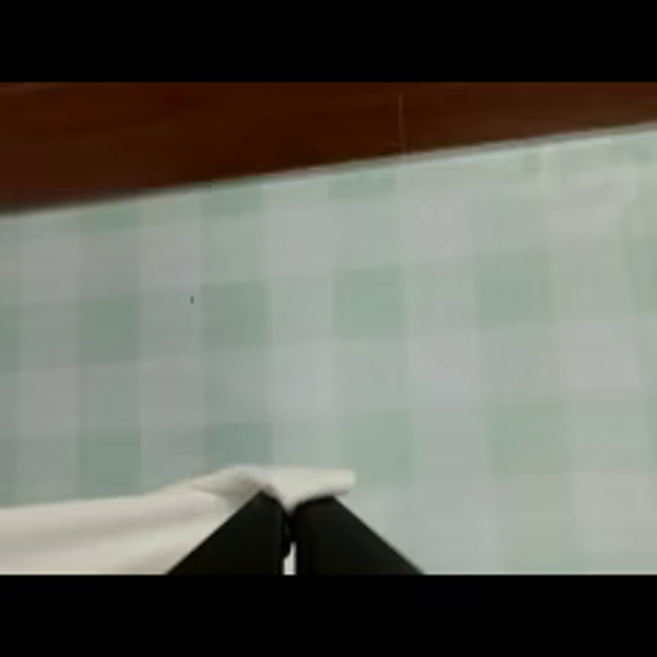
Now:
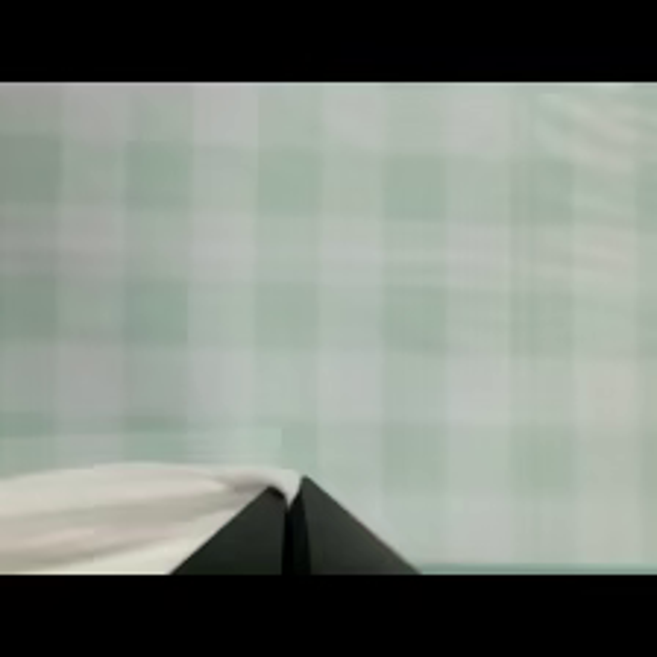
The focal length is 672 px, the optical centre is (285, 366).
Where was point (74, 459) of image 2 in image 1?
out of view
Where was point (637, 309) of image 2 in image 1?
out of view
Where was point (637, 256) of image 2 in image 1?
out of view
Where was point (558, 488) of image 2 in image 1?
out of view
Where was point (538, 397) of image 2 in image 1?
out of view
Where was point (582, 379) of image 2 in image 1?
out of view
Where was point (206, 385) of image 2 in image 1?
out of view
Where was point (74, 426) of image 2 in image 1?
out of view
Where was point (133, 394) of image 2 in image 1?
out of view
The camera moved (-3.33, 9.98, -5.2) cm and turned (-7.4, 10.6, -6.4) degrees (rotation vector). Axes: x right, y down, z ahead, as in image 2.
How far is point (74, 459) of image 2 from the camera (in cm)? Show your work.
In image 1: out of view, so can't triangulate
Estimated depth ≈ 40.7 cm
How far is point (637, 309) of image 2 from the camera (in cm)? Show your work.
In image 1: out of view, so can't triangulate
Estimated depth ≈ 42.6 cm
